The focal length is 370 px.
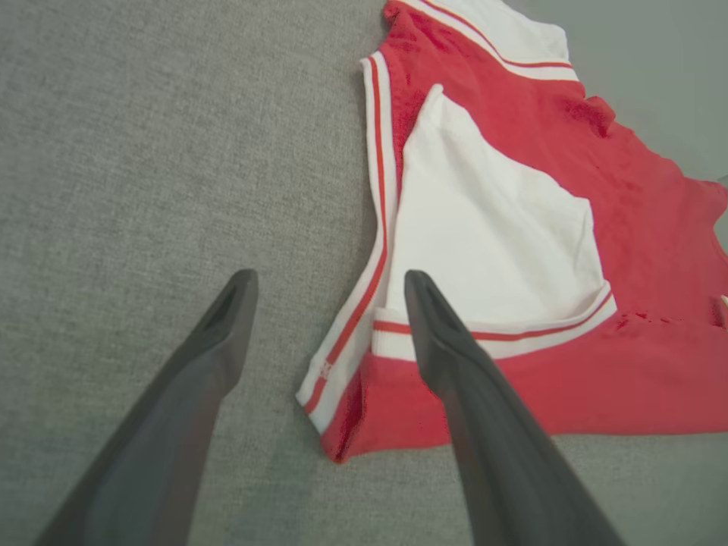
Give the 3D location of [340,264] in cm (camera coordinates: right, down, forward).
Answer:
(-0.9, -0.4, 15.1)

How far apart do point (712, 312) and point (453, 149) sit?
1.068 feet

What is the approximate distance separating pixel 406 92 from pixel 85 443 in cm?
19.3

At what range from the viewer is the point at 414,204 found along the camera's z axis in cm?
17.2

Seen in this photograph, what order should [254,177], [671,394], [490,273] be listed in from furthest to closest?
1. [671,394]
2. [490,273]
3. [254,177]

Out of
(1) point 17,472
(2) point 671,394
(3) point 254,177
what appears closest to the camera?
(1) point 17,472

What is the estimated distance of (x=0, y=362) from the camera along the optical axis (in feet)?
0.293

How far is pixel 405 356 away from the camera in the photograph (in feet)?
0.445

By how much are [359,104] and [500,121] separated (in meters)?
0.095

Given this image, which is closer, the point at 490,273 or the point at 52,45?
the point at 52,45

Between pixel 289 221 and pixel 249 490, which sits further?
pixel 289 221

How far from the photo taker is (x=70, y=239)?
0.102 metres

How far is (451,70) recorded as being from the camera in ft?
0.666

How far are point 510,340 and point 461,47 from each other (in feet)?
0.547

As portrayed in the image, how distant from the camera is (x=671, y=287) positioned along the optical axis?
0.310m

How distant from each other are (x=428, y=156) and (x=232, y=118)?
9.3 cm

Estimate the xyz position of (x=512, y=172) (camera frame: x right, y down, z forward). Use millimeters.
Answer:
(82, -56, 213)

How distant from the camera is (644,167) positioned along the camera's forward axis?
1.114 feet

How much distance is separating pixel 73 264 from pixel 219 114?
0.075 m

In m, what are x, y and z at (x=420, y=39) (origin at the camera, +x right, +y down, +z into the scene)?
(0.030, -0.124, 0.197)

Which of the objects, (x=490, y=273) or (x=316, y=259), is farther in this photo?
(x=490, y=273)

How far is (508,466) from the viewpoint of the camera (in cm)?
6.2

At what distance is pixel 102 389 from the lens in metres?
0.102
